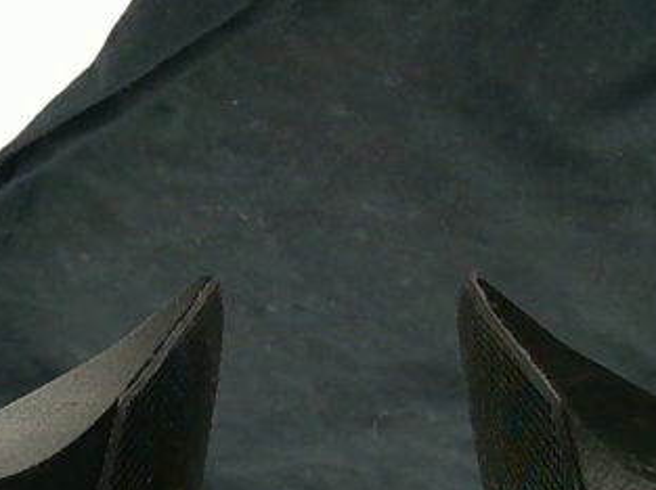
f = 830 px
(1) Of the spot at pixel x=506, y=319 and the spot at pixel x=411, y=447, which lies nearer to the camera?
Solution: the spot at pixel x=506, y=319
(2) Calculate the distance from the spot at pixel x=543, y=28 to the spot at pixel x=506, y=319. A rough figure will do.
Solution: approx. 0.09m
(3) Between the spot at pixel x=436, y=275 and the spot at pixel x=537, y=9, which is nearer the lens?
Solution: the spot at pixel x=537, y=9
